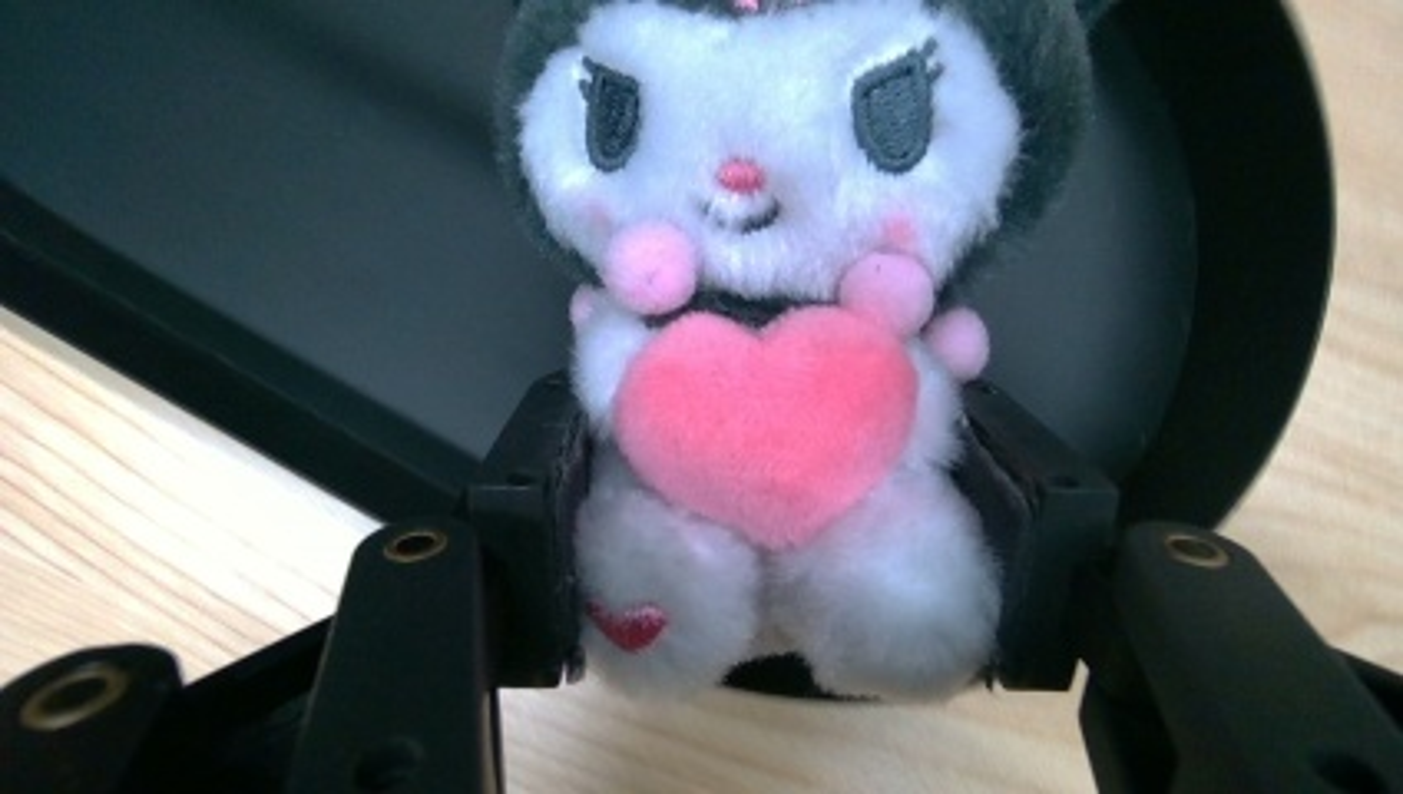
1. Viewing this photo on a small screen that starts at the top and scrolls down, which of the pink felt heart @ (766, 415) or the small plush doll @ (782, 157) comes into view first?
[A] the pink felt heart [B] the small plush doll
B
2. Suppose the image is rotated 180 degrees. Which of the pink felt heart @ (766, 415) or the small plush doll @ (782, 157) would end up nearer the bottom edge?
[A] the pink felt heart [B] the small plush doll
B
